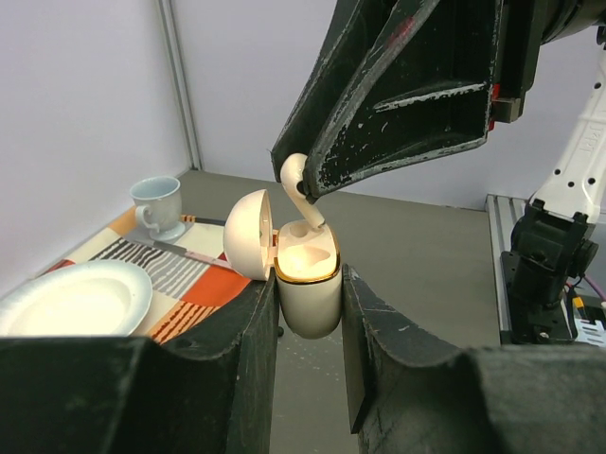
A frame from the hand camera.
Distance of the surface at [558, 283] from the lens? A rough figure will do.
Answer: 48 cm
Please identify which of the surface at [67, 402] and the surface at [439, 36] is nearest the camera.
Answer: The surface at [67, 402]
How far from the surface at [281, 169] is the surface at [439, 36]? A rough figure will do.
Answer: 8 cm
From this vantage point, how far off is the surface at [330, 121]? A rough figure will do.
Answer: 13 cm
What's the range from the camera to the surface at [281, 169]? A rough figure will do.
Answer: 14 cm
